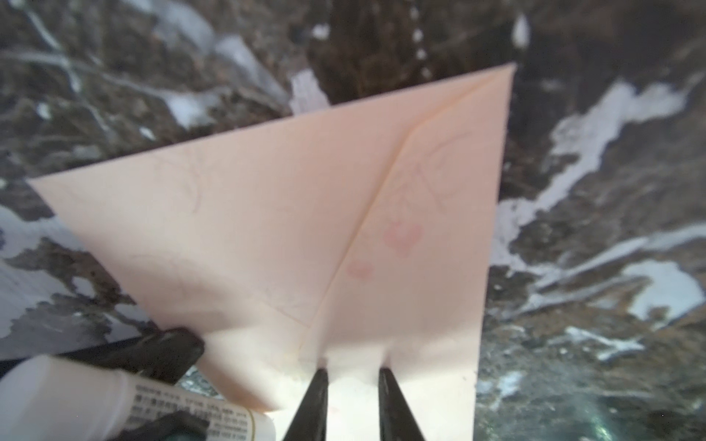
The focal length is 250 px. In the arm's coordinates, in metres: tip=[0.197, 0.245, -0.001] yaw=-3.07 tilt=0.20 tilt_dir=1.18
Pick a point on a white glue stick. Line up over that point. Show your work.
White glue stick: pixel (67, 400)
Going straight down, the gripper lands at: (348, 362)
Offset right in the image ≈ -0.063 m
Offset up in the image ≈ 0.032 m, ignoring height (the point only appears below the landing spot because of the viewpoint)
Image right, in the arm's axes = (cos(yaw), sin(yaw)) = (cos(-3.07), sin(-3.07)) = (-0.997, -0.072)
Image up, in the arm's axes = (-sin(yaw), cos(yaw)) = (0.072, -0.997)
Move = offset right × image right + offset up × image up = -0.063 × (-0.997, -0.072) + 0.032 × (0.072, -0.997) = (0.065, -0.027) m
Goal = tip + move = (0.197, 0.245) + (0.065, -0.027) = (0.262, 0.218) m
Distance to move = √(0.065² + (-0.027)²) = 0.070 m
Lined up before moving (within 0.02 m)? 0.070 ≥ 0.02, so no
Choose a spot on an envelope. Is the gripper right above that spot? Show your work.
Envelope: pixel (298, 236)
Going straight down, the gripper lands at: (348, 362)
Offset right in the image ≈ -0.013 m
Offset up in the image ≈ 0.056 m
Image right, in the arm's axes = (cos(yaw), sin(yaw)) = (cos(-3.07), sin(-3.07)) = (-0.997, -0.072)
Image up, in the arm's axes = (-sin(yaw), cos(yaw)) = (0.072, -0.997)
Move = offset right × image right + offset up × image up = -0.013 × (-0.997, -0.072) + 0.056 × (0.072, -0.997) = (0.017, -0.055) m
Goal = tip + move = (0.197, 0.245) + (0.017, -0.055) = (0.214, 0.190) m
Distance to move = √(0.017² + (-0.055)²) = 0.058 m
Lined up (within 0.02 m)? 0.058 ≥ 0.02, so no
